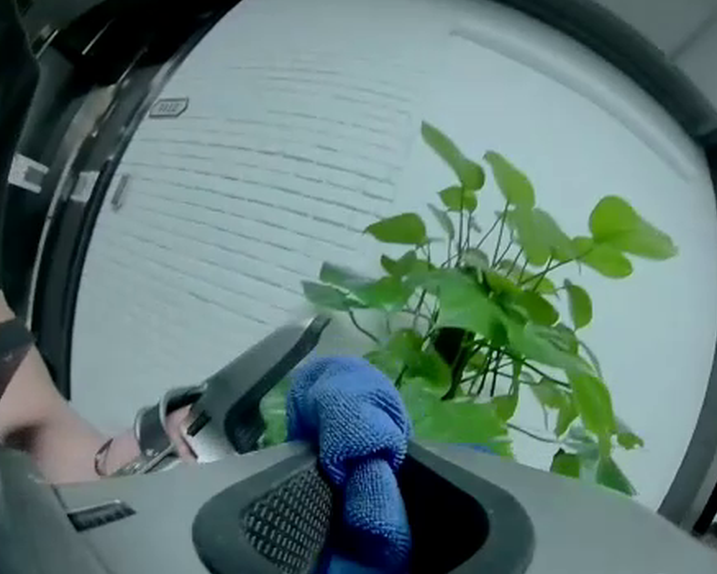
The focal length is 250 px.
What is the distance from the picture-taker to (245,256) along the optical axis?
858 mm

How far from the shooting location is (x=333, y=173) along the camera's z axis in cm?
86.5

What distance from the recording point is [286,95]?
918 millimetres

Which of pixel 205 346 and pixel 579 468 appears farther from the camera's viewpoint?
pixel 205 346

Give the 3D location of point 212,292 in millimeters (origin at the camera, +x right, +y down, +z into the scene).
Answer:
(-542, 14, 854)

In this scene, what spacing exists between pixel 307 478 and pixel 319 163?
967 mm

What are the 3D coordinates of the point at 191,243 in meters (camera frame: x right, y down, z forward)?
(-0.657, -0.181, 0.881)

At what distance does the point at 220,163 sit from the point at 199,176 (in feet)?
0.35

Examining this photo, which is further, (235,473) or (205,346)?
(205,346)

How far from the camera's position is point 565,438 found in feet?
1.20

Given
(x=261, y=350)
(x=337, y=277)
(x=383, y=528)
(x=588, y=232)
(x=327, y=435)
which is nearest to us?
(x=383, y=528)

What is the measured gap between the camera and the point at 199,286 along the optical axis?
86.1 centimetres

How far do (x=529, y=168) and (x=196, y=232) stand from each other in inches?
52.41

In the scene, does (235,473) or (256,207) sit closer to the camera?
(235,473)

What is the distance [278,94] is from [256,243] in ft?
2.23

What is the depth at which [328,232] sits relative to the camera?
845 millimetres

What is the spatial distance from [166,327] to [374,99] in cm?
123.1

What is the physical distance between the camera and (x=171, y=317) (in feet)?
2.81

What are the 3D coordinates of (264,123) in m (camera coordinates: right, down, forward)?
(-0.384, -0.675, 0.910)

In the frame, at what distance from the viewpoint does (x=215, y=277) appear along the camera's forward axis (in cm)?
85.9

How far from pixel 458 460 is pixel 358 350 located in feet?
2.43

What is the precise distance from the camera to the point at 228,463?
0.07 m

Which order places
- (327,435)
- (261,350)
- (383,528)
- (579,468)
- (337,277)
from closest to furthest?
(383,528) < (327,435) < (261,350) < (579,468) < (337,277)
